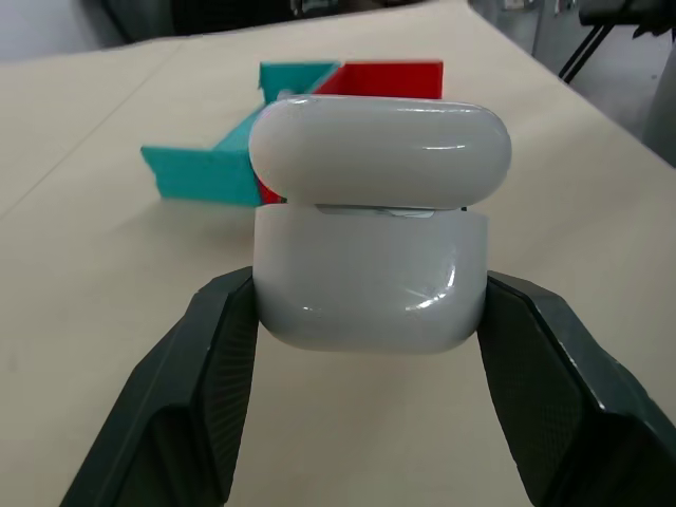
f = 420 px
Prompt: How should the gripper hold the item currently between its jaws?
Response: Gently, with light and even pressure.

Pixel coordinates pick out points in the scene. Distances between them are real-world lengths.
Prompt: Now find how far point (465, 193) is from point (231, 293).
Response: 50 millimeters

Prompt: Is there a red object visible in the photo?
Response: Yes, a red object is visible in the photo.

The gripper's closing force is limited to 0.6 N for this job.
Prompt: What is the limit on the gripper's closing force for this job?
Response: The closing force is limited to 0.6 N.

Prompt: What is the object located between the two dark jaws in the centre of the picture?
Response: It is a glossy white earbud case with its lid slightly open.

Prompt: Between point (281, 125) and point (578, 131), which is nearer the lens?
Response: Point (281, 125)

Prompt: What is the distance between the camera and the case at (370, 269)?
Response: 84 millimeters

